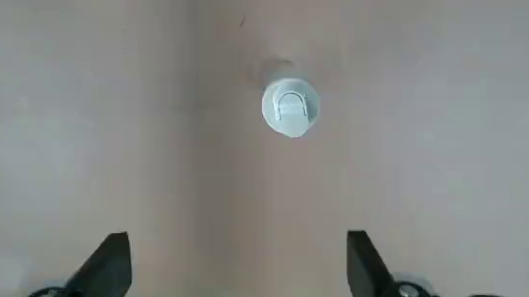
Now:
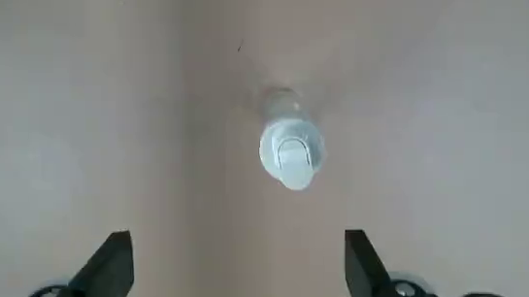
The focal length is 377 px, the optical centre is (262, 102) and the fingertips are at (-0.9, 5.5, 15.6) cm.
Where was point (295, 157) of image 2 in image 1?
[293, 110]
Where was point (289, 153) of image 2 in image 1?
[288, 106]
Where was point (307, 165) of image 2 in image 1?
[303, 117]
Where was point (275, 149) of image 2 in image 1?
[275, 103]
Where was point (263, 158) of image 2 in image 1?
[265, 113]
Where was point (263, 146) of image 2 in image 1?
[264, 103]
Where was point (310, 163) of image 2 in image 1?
[306, 116]
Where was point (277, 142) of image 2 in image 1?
[277, 96]
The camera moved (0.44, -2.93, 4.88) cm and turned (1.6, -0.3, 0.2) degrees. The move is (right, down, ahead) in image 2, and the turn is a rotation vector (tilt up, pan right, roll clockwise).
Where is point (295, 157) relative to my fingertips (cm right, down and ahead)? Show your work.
Match in image 1: (293, 110)
Lens distortion: small
Corrected for the turn = (293, 110) rotated by (-1.6, 0.3, -0.2) degrees = (295, 120)
Parallax in y = 120 - 157 = -37 px
Pixels from centre = 120 - 102 = 18 px
Depth = (focal length * move down - pixels from centre * move ahead) / parallax = (377 * (-2.93) - 18 * 4.88) / (-37) = (-1104.61 - 87.84) / (-37) = -1192.45 / (-37) = 32.2 cm
Right of the camera = (x - centre x) * depth / focal length = (295 - 262) * 32.2 / 377 = 2.8 cm
Down from the camera = (y - centre y) * depth / focal length = (157 - 102) * 32.2 / 377 = 4.7 cm
Offset = (right, down, depth) - fingertips = (2.8, 4.7, 32.2) - (-0.9, 5.5, 15.6) = (3.7, -0.8, 16.6) cm
Between the fingers? no
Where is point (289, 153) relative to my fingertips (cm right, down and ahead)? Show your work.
Match in image 1: (288, 106)
Lens distortion: small
Corrected for the turn = (288, 106) rotated by (-1.6, 0.3, -0.2) degrees = (290, 116)
Parallax in y = 116 - 153 = -37 px
Pixels from centre = 116 - 102 = 14 px
Depth = (focal length * move down - pixels from centre * move ahead) / parallax = (377 * (-2.93) - 14 * 4.88) / (-37) = (-1104.61 - 68.32) / (-37) = -1172.93 / (-37) = 31.7 cm
Right of the camera = (x - centre x) * depth / focal length = (289 - 262) * 31.7 / 377 = 2.3 cm
Down from the camera = (y - centre y) * depth / focal length = (153 - 102) * 31.7 / 377 = 4.3 cm
Offset = (right, down, depth) - fingertips = (2.3, 4.3, 31.7) - (-0.9, 5.5, 15.6) = (3.2, -1.2, 16.1) cm
Between the fingers? no
